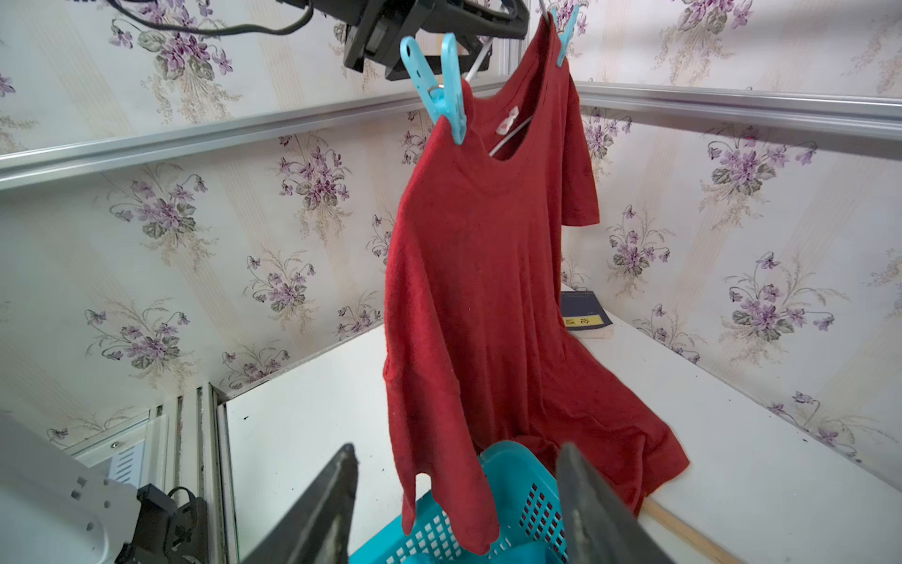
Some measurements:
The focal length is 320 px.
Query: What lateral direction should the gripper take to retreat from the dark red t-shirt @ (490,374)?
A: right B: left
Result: B
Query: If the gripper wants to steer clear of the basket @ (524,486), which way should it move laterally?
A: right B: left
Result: B
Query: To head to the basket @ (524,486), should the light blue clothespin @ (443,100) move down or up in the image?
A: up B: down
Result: B
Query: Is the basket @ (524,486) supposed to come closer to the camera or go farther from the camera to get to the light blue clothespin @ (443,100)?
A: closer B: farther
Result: A
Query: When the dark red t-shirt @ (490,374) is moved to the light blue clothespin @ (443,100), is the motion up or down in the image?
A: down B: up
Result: B
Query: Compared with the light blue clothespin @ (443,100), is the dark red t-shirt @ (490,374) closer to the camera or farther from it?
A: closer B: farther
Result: B
